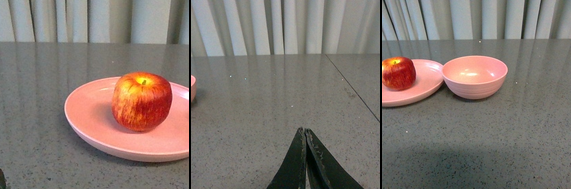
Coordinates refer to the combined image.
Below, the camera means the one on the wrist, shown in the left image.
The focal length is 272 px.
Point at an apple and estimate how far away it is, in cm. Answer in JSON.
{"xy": [141, 100], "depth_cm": 29.5}
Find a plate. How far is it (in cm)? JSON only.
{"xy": [186, 132], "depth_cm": 33.2}
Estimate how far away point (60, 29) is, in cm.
70.4
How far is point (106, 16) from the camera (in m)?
0.69
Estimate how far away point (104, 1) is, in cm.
66.3
